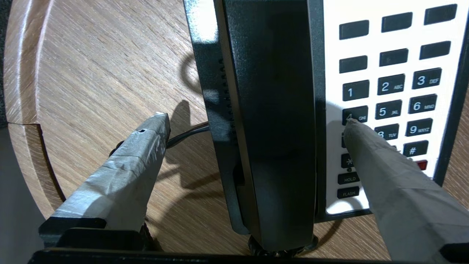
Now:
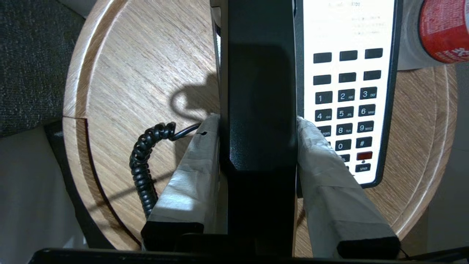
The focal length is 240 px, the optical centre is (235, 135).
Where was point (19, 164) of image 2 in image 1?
[12, 159]
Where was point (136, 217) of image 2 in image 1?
hidden
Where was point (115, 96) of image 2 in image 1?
[71, 96]
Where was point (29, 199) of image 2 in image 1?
[25, 195]
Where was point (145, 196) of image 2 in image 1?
hidden
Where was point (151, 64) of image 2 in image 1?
[111, 51]
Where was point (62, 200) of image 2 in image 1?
hidden
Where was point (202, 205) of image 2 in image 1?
on the gripper
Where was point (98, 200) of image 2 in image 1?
hidden
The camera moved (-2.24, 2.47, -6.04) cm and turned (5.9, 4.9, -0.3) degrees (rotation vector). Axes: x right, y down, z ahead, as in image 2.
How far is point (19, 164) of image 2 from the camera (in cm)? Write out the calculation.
In image 1: (12, 159)
Lens distortion: small
Corrected for the turn = (12, 159) rotated by (-5.9, -4.9, 0.3) degrees = (-34, 186)
Disparity in x = -34 - 19 = -53 px
Pixels from centre = -34 - 235 = -269 px
Depth = (focal length × move right - pixels from centre × move ahead) / disparity = (240 × (-2.24) - (-269) × (-6.04)) / (-53) = (-537.6 - 1624.76) / (-53) = -2162.36 / (-53) = 40.8 cm
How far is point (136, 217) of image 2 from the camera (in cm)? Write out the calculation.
In image 1: hidden, so can't triangulate
Depth ≈ 25.1 cm
